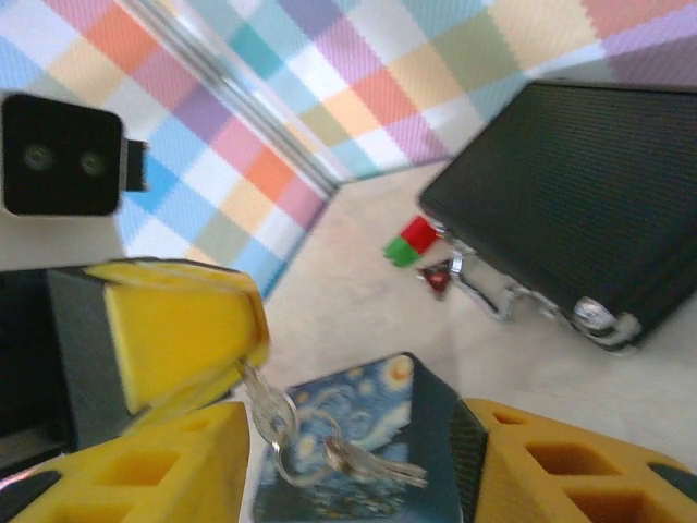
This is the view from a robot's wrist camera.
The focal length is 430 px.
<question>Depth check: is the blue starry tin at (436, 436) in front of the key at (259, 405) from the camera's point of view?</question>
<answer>Nope</answer>
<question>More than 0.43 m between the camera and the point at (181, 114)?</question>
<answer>Yep</answer>
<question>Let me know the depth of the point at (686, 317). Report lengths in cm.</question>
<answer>~30.0 cm</answer>
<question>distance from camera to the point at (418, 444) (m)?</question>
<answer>~0.311 m</answer>
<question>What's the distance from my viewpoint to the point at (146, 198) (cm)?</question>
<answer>~76.9 cm</answer>
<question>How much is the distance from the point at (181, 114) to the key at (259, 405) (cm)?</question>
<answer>~80.3 cm</answer>
